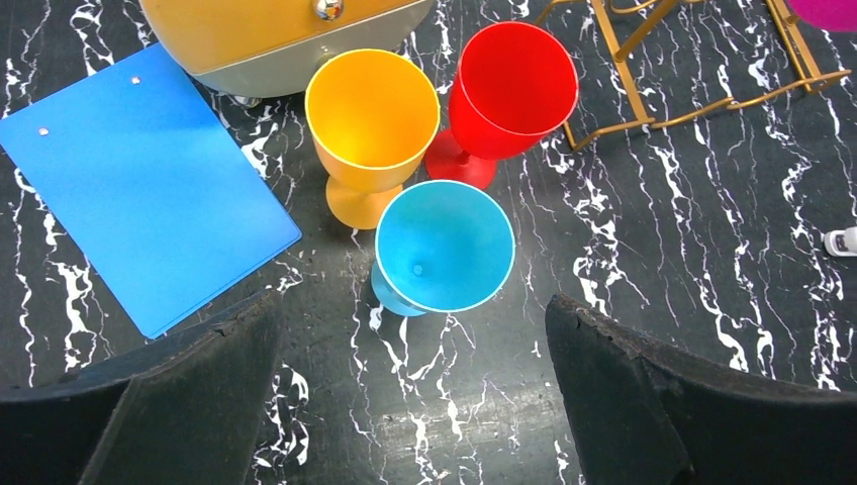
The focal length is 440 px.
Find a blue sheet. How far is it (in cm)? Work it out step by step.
Location: (137, 171)
Opposite edges: (75, 84), (225, 289)
Apparent size = sqrt((225 - 75)^2 + (289 - 84)^2) = 254 px
Physical size: about 23.1 cm
Distance from the camera = focal length * physical size / apparent size = 440 * 23.1 / 254 = 40.0 cm
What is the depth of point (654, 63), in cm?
51.5
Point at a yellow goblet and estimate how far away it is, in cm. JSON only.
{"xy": [373, 106], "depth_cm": 32.5}
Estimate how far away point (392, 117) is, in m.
0.329
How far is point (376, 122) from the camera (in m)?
0.340
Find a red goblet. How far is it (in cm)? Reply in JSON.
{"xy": [512, 96], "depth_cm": 35.3}
